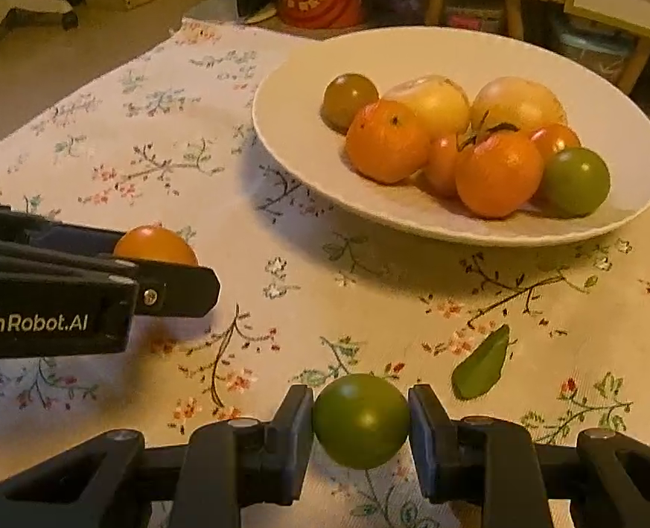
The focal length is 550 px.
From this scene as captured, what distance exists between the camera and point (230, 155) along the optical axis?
12.08 inches

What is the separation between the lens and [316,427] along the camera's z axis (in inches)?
5.33

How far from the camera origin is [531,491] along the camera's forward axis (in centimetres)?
7.0

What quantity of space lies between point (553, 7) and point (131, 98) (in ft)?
3.239

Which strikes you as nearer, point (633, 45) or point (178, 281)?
point (178, 281)

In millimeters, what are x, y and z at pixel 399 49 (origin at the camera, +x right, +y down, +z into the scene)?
(46, -136, 331)

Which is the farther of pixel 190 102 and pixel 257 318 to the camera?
pixel 190 102

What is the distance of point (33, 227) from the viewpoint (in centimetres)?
18.3

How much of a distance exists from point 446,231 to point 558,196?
5.7 cm

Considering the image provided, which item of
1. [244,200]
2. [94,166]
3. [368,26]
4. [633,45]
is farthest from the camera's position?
[368,26]

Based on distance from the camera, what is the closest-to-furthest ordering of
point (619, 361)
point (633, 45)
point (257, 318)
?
1. point (619, 361)
2. point (257, 318)
3. point (633, 45)

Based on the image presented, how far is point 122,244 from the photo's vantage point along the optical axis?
0.194 metres

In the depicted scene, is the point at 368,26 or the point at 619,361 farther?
the point at 368,26

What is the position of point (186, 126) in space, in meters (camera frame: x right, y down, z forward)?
(-0.086, -0.084, 0.327)

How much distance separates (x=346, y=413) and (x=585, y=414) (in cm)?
10.1

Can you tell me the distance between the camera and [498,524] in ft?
0.205

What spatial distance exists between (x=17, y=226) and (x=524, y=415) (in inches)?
7.71

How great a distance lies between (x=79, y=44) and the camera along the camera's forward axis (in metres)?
1.390

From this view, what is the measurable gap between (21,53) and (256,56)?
4.631ft

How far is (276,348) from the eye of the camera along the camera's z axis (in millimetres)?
213

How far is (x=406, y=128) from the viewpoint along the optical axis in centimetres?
23.8

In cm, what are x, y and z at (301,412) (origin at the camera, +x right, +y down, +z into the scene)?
(-0.5, 3.3, 12.2)

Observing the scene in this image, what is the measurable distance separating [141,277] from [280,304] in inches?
3.23
